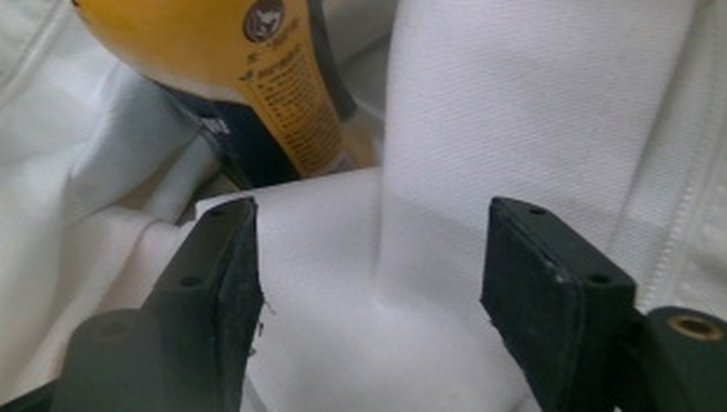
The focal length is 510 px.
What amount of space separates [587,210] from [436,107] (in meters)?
0.043

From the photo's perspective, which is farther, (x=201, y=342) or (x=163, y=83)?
(x=163, y=83)

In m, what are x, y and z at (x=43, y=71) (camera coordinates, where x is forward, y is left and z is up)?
(0.213, 0.140, 0.059)

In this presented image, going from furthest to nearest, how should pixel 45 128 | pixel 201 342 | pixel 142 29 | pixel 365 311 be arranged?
1. pixel 45 128
2. pixel 365 311
3. pixel 142 29
4. pixel 201 342

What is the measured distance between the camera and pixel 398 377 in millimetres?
130

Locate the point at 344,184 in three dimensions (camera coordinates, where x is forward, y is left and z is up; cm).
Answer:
(15.2, 0.6, 0.6)

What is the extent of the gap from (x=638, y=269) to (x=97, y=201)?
0.165 metres

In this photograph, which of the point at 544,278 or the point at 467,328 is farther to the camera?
the point at 467,328

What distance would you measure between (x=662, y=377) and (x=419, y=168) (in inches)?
3.07

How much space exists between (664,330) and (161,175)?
6.97 inches

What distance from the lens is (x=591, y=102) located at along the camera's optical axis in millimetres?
116

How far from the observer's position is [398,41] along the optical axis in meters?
0.143

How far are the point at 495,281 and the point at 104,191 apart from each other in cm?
14.1

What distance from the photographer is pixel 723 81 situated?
11.0 cm

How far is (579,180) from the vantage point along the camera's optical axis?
11.8 centimetres

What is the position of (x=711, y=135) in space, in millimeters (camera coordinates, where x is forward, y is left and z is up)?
(110, -72, 15)

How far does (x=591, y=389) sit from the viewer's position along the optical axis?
0.247 feet

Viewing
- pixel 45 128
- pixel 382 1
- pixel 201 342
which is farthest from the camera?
pixel 382 1

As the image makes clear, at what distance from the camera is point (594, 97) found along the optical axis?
115mm

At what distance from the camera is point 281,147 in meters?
0.158

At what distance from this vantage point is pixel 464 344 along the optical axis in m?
0.121

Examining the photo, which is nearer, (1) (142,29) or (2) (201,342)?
(2) (201,342)

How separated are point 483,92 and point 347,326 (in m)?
0.069
